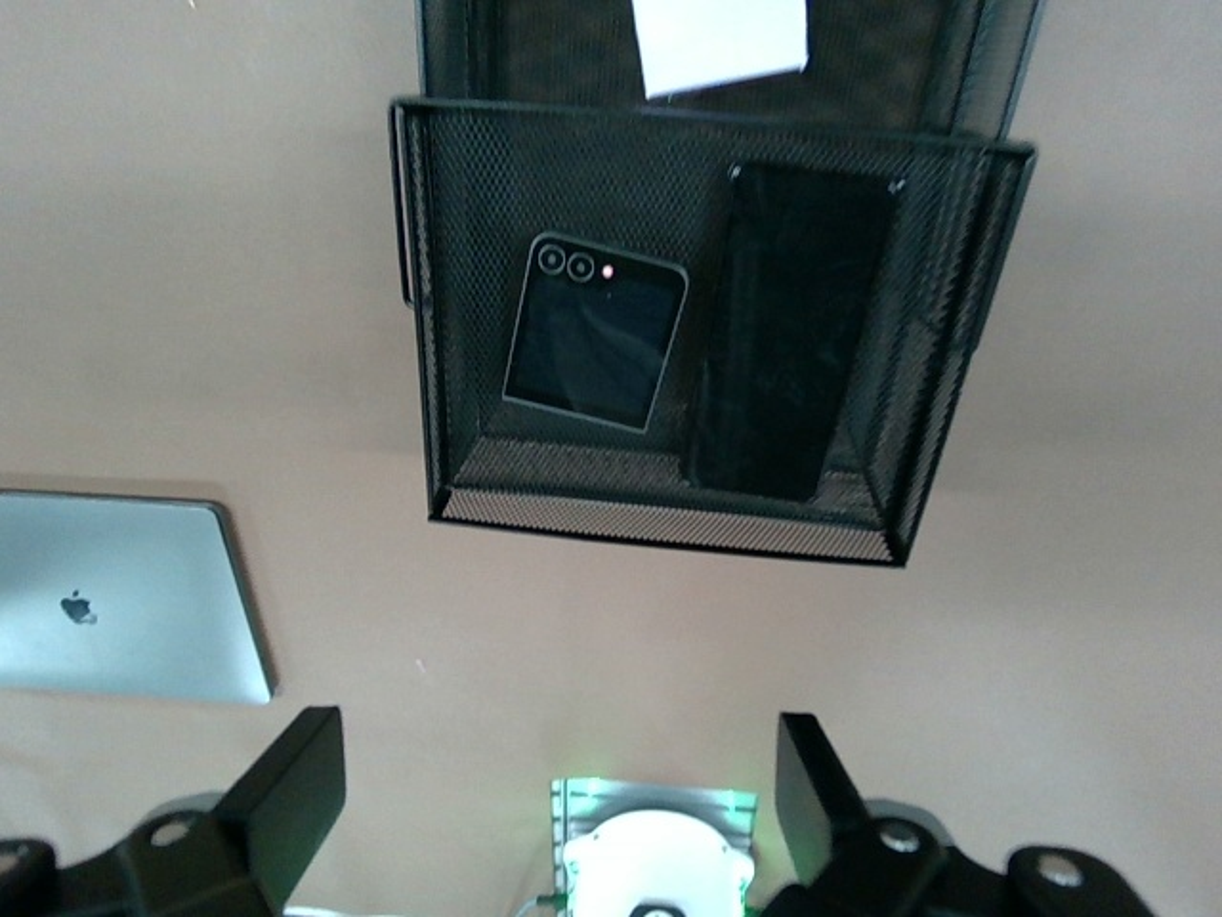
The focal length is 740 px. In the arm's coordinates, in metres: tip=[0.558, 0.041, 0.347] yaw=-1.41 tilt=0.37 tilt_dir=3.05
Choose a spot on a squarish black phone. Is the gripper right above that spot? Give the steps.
Squarish black phone: at (590, 333)
Spot straight below the gripper: (629, 381)
Error right in the image: about -0.018 m
Error up in the image: about 0.025 m
Image right, in the arm's axes = (cos(yaw), sin(yaw)) = (cos(-1.41), sin(-1.41)) = (0.160, -0.987)
Image up, in the arm's axes = (-sin(yaw), cos(yaw)) = (0.987, 0.160)
Move = error right * image right + error up * image up = -0.018 * (0.160, -0.987) + 0.025 * (0.987, 0.160) = (0.022, 0.022) m
New position = tip + move = (0.558, 0.041) + (0.022, 0.022) = (0.580, 0.063) m
Distance to move = sqrt(0.022^2 + 0.022^2) = 0.031 m
Lined up (within 0.02 m)? 0.031 >= 0.02, so no
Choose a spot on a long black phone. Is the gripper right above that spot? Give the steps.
Long black phone: at (797, 329)
Spot straight below the gripper: (629, 381)
Error right in the image: about 0.075 m
Error up in the image: about 0.029 m
Image right, in the arm's axes = (cos(yaw), sin(yaw)) = (cos(-1.41), sin(-1.41)) = (0.160, -0.987)
Image up, in the arm's axes = (-sin(yaw), cos(yaw)) = (0.987, 0.160)
Move = error right * image right + error up * image up = 0.075 * (0.160, -0.987) + 0.029 * (0.987, 0.160) = (0.041, -0.069) m
New position = tip + move = (0.558, 0.041) + (0.041, -0.069) = (0.599, -0.028) m
Distance to move = sqrt(0.041^2 + (-0.069)^2) = 0.080 m
Lined up (within 0.02 m)? 0.080 >= 0.02, so no
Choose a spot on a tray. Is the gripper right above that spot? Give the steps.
Tray: at (671, 516)
Spot straight below the gripper: (629, 381)
Error right in the image: about 0.021 m
Error up in the image: about -0.075 m
Image right, in the arm's axes = (cos(yaw), sin(yaw)) = (cos(-1.41), sin(-1.41)) = (0.160, -0.987)
Image up, in the arm's axes = (-sin(yaw), cos(yaw)) = (0.987, 0.160)
Move = error right * image right + error up * image up = 0.021 * (0.160, -0.987) + (-0.075) * (0.987, 0.160) = (-0.071, -0.033) m
New position = tip + move = (0.558, 0.041) + (-0.071, -0.033) = (0.487, 0.008) m
Distance to move = sqrt((-0.071)^2 + (-0.033)^2) = 0.078 m
Lined up (within 0.02 m)? 0.078 >= 0.02, so no
